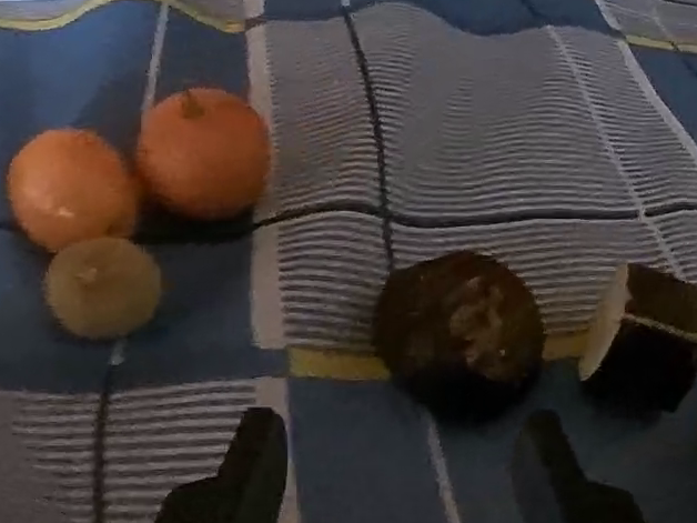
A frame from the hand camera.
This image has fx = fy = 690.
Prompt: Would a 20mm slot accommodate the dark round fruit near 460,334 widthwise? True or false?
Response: false

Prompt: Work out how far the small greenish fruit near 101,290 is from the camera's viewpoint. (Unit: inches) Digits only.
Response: 6.0

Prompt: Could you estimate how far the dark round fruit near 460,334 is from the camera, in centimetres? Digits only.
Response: 15.8

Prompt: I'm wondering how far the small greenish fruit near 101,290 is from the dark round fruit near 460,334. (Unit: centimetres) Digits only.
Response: 8.6

